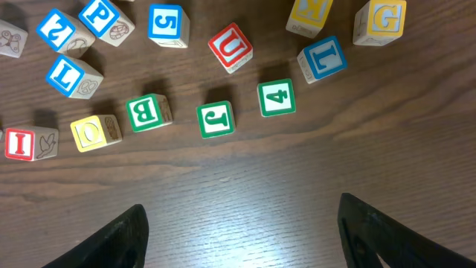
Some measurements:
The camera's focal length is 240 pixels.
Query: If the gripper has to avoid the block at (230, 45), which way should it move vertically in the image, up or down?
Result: Down.
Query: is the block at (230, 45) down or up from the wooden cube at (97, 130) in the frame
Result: Up.
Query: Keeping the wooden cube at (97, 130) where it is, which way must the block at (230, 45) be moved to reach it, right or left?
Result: Left.
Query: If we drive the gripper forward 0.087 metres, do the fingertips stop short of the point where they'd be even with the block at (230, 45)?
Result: Yes.
